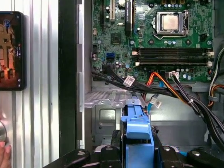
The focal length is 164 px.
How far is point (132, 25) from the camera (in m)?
0.271
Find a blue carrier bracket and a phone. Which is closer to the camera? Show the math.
Blue carrier bracket: pixel (137, 135), depth ~ 12.0 cm
Phone: pixel (6, 50), depth ~ 33.9 cm
Depths: 12.0 < 33.9
Closer: blue carrier bracket
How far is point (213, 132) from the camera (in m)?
0.236
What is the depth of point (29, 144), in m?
0.357
